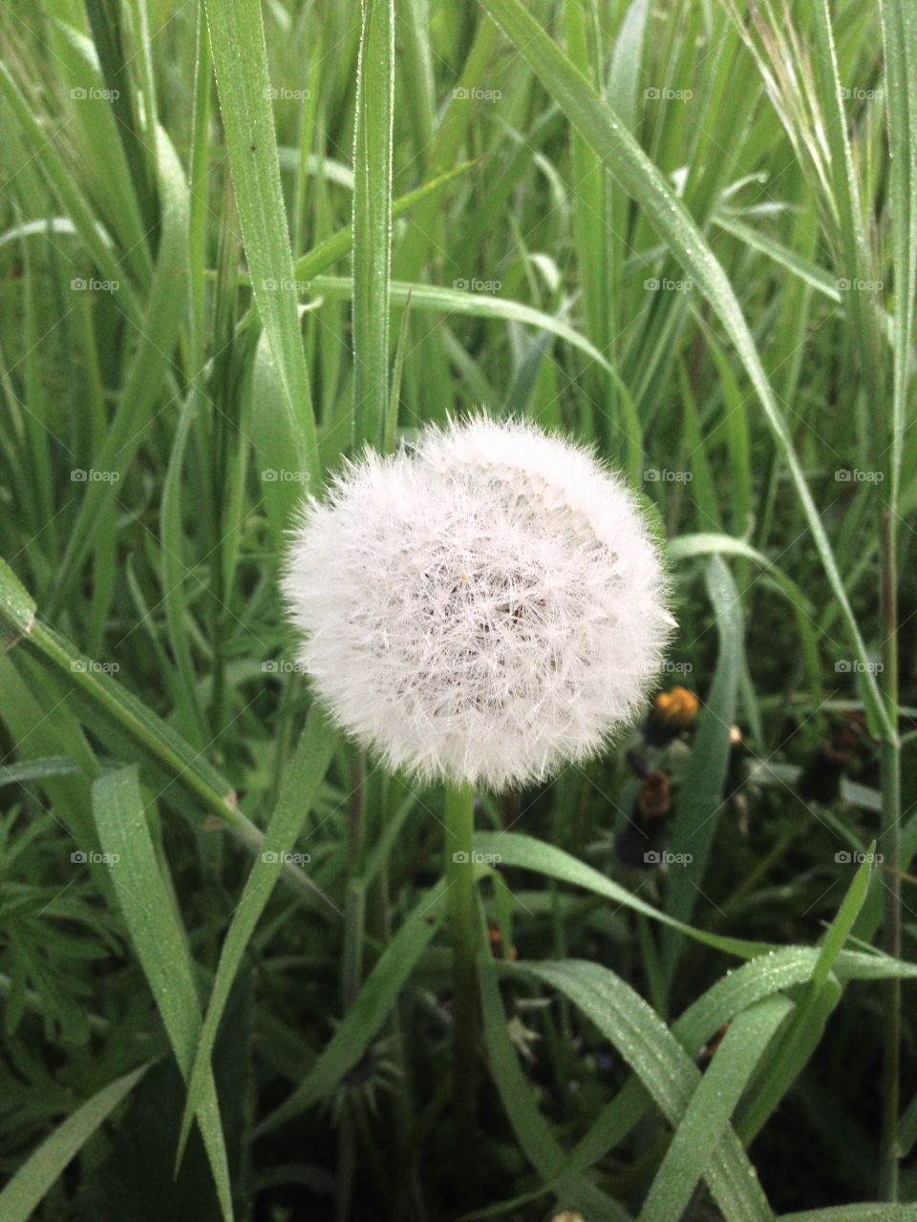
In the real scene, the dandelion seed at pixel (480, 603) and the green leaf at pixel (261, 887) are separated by 0.046 meters, point to point.
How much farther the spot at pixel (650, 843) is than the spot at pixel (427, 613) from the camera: 0.076 meters.
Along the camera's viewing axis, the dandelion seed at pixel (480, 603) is 0.177 meters out.
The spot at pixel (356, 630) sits 0.183 meters from the camera.
